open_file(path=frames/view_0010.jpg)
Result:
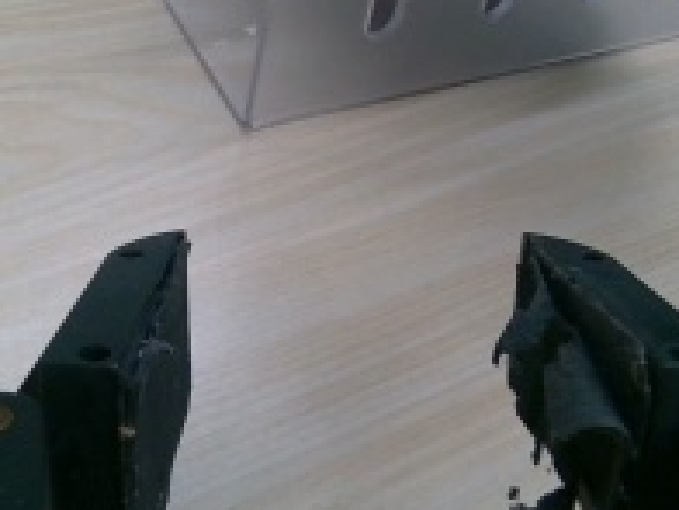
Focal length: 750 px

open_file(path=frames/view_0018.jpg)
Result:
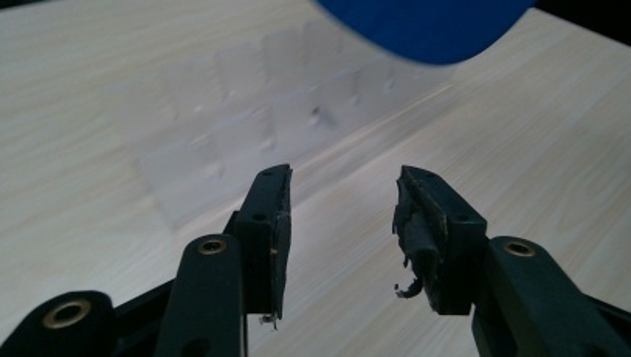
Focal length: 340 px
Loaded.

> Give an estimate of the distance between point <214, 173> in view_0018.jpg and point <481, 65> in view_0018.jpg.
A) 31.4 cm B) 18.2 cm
A) 31.4 cm
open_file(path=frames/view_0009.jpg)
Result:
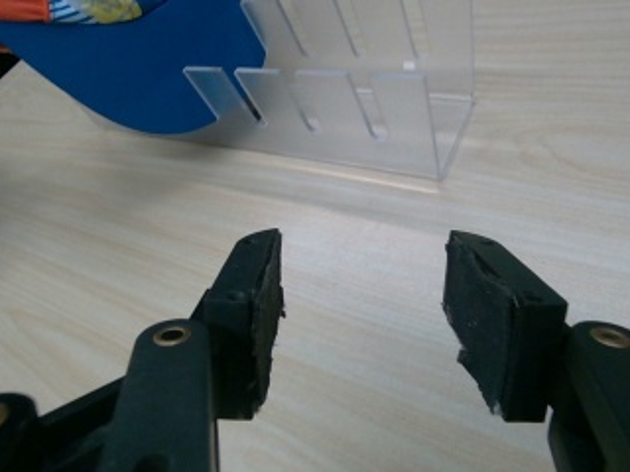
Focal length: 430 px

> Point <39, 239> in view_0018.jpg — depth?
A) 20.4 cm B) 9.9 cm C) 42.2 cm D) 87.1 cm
A) 20.4 cm
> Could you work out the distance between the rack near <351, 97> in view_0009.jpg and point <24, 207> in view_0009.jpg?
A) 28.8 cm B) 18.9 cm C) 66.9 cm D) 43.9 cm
A) 28.8 cm
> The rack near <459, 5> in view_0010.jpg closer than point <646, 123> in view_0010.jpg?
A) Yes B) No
A) Yes
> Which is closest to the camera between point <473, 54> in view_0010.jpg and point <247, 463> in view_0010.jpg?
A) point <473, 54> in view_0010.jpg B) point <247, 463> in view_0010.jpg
B) point <247, 463> in view_0010.jpg
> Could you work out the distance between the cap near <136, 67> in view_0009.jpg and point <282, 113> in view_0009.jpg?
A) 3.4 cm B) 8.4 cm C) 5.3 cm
B) 8.4 cm
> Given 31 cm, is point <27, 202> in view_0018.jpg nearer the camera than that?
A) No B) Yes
B) Yes
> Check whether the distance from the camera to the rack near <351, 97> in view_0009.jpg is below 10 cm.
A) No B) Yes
A) No
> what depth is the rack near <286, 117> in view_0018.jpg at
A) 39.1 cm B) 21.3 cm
B) 21.3 cm
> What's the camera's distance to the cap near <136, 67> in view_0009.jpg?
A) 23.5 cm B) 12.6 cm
A) 23.5 cm
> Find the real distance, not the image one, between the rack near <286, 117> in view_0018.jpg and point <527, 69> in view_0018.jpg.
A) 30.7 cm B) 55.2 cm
A) 30.7 cm
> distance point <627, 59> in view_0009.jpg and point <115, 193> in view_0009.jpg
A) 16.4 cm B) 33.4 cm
B) 33.4 cm
